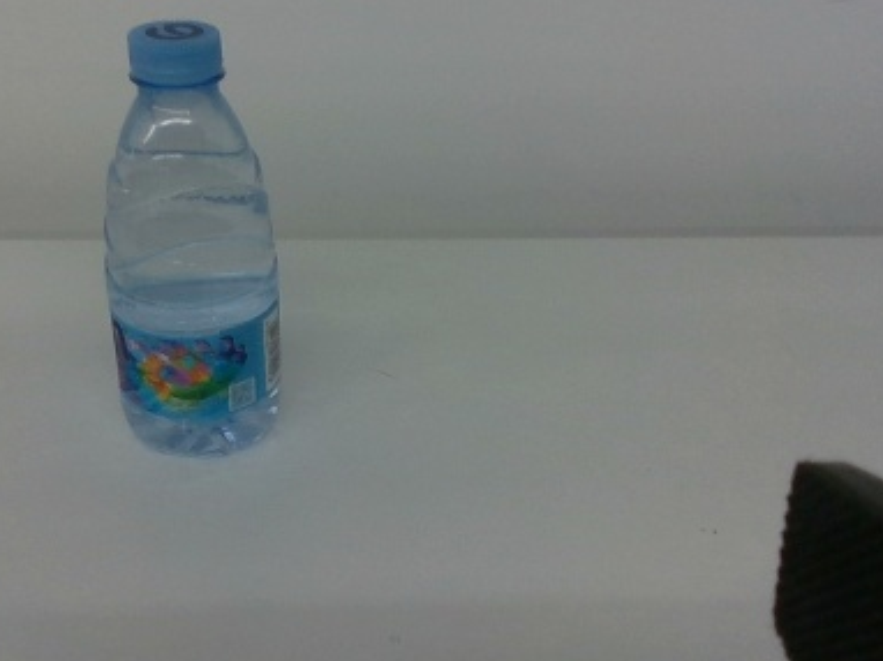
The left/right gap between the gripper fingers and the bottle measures 5.8 centimetres left.
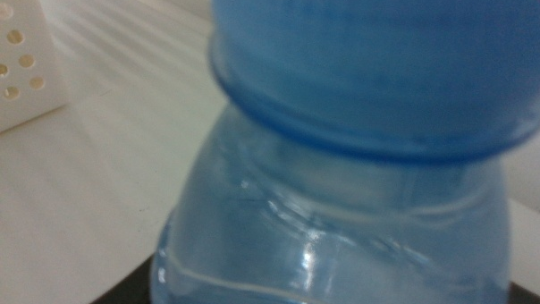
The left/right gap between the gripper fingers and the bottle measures 2.4 centimetres right.
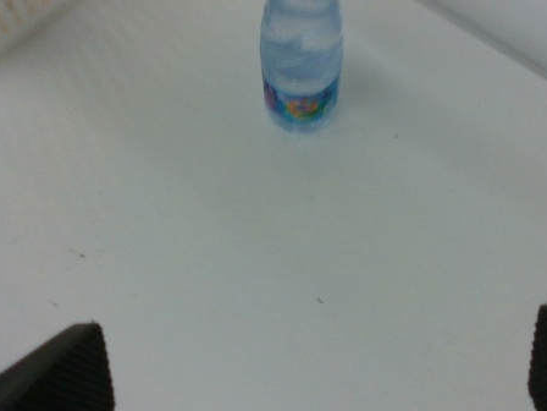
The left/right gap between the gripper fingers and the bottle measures 0.5 centimetres left.
